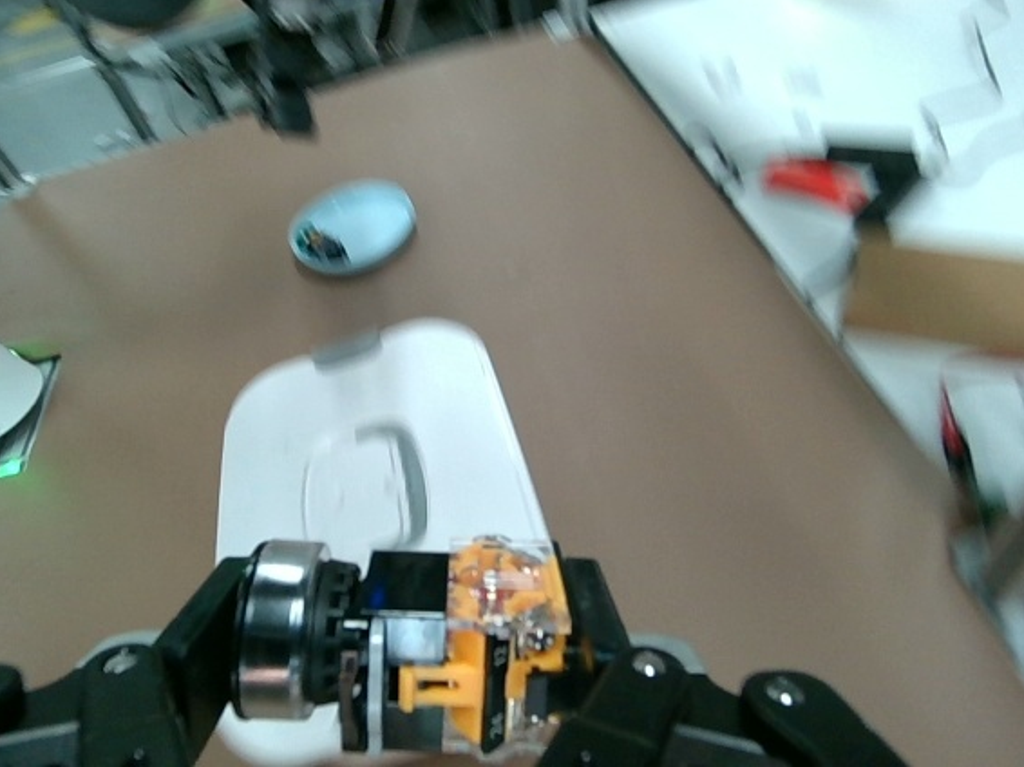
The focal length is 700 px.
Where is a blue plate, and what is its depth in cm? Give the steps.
Location: (360, 223)
Endpoints: (297, 256), (409, 201)
Apparent size = sqrt((409 - 297)^2 + (256 - 201)^2) = 125 px
Physical size: about 17.9 cm
Distance = focal length * physical size / apparent size = 700 * 17.9 / 125 = 100.2 cm
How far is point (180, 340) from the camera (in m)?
0.94
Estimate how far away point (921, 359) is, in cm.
68.3
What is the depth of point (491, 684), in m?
0.12
